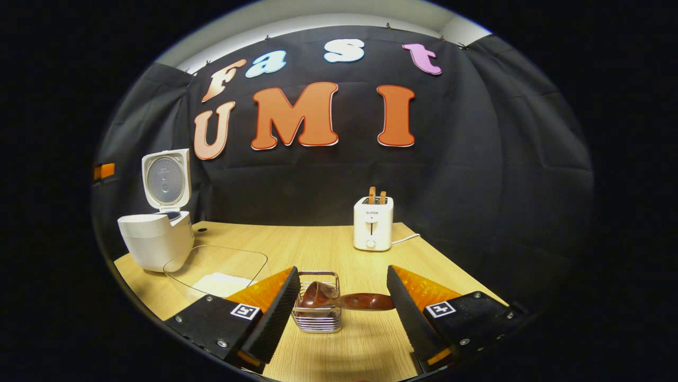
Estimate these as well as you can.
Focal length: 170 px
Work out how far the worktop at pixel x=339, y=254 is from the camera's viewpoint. It's roughly 50.2 centimetres from the lens.
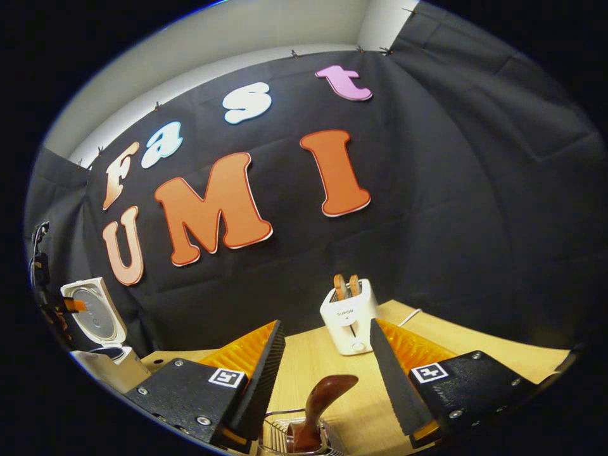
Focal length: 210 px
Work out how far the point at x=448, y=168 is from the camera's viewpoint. It's roughly 46.6 centimetres from the lens.
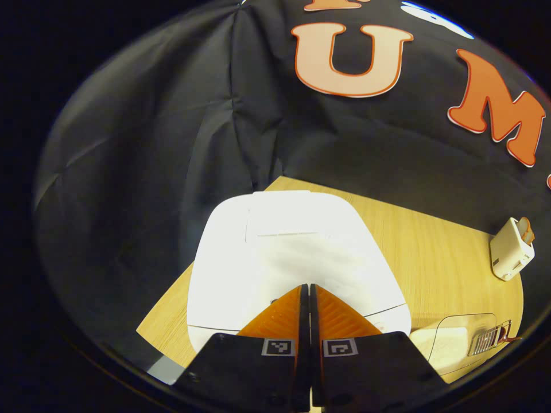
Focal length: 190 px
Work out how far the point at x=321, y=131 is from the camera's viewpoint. It's roughly 49.8 centimetres from the lens.
